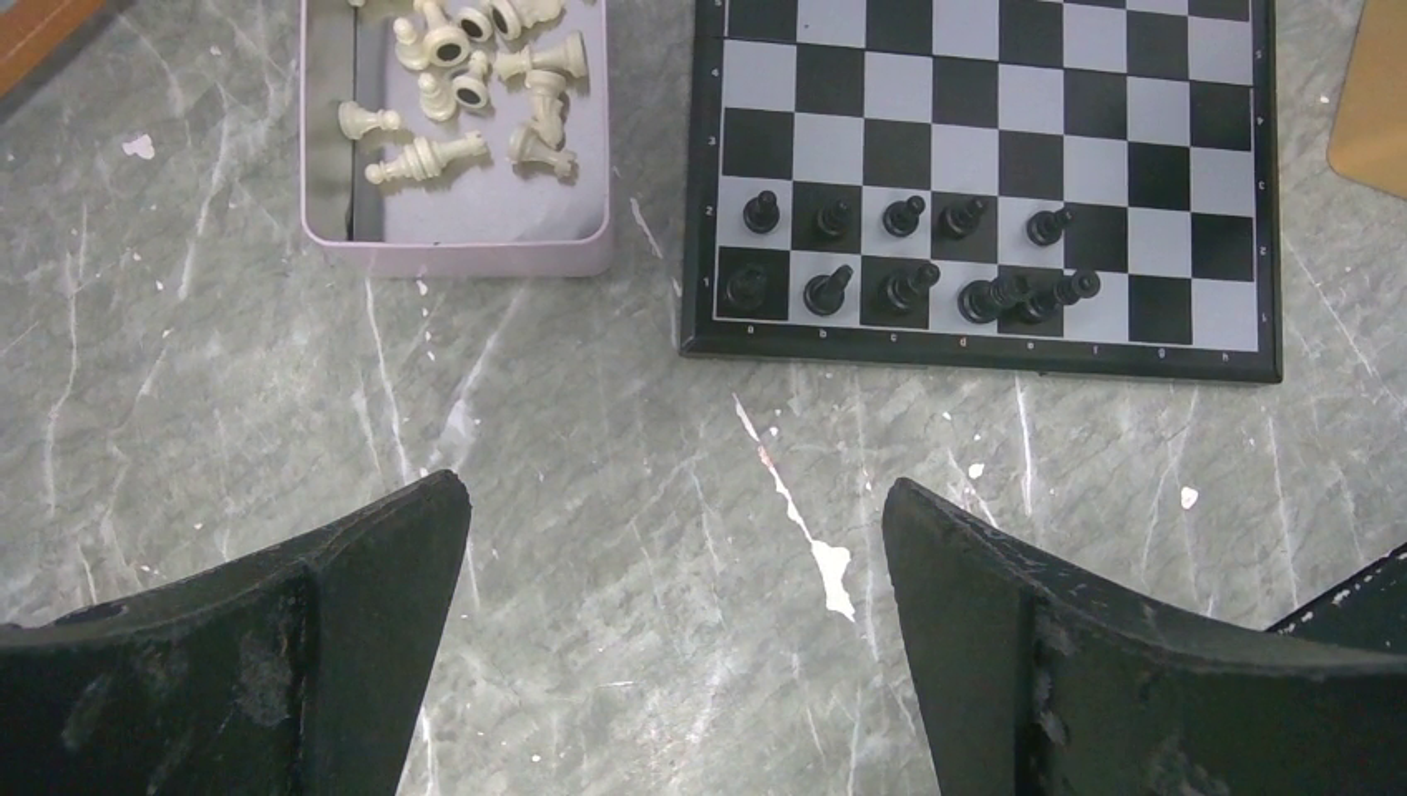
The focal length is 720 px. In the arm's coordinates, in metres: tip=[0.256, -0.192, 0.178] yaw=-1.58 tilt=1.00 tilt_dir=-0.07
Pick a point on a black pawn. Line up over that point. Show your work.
Black pawn: pixel (759, 211)
Going straight down, the gripper lands at: (652, 483)
Gap right in the image: about 0.042 m
Gap up in the image: about 0.113 m
Image right, in the arm's axes = (cos(yaw), sin(yaw)) = (cos(-1.58), sin(-1.58)) = (-0.009, -1.000)
Image up, in the arm's axes = (-sin(yaw), cos(yaw)) = (1.000, -0.009)
Move = gap right * image right + gap up * image up = 0.042 * (-0.009, -1.000) + 0.113 * (1.000, -0.009) = (0.113, -0.043) m
Target = tip + move = (0.256, -0.192) + (0.113, -0.043) = (0.369, -0.235) m
Length of the move = sqrt(0.113^2 + (-0.043)^2) = 0.121 m
Already lined up (within 0.02 m)? 0.121 >= 0.02, so no
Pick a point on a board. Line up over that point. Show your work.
Board: pixel (1032, 106)
Going straight down, the gripper lands at: (652, 483)
Gap right in the image: about 0.171 m
Gap up in the image: about 0.174 m
Image right, in the arm's axes = (cos(yaw), sin(yaw)) = (cos(-1.58), sin(-1.58)) = (-0.009, -1.000)
Image up, in the arm's axes = (-sin(yaw), cos(yaw)) = (1.000, -0.009)
Move = gap right * image right + gap up * image up = 0.171 * (-0.009, -1.000) + 0.174 * (1.000, -0.009) = (0.172, -0.173) m
Target = tip + move = (0.256, -0.192) + (0.172, -0.173) = (0.428, -0.365) m
Length of the move = sqrt(0.172^2 + (-0.173)^2) = 0.244 m
Already lined up (within 0.02 m)? 0.244 >= 0.02, so no
